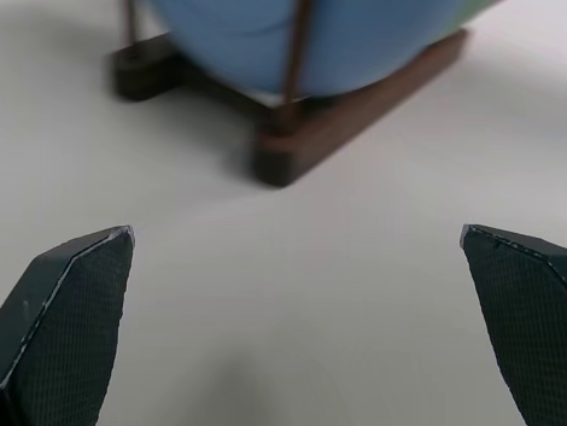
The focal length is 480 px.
Camera distance of the rack peg seen at (x=303, y=17)?
Answer: 6.6 inches
dist the surface at (x=58, y=356) to the rack peg seen at (x=303, y=17)?
Answer: 5.6 inches
How much distance lies between the surface at (x=279, y=45) and the surface at (x=519, y=291), point to point?
Answer: 5.4 inches
Tell me how far it is between the surface at (x=547, y=389) and the surface at (x=305, y=150).
Answer: 6.1 inches
Where along the depth axis is the surface at (x=58, y=356), counting from the camera?
Answer: 2.6 inches
